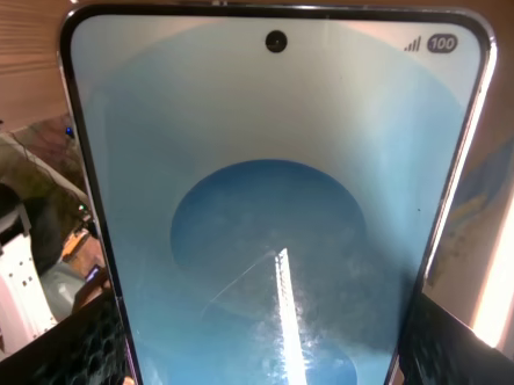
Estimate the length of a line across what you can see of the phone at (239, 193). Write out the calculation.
Physical size ≈ 6.8 cm
Edge pixels: (89, 193), (451, 193)
Size in pixels = 451 - 89 = 362 px
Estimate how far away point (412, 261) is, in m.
0.077
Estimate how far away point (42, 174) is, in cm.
204.7
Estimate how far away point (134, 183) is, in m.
0.070
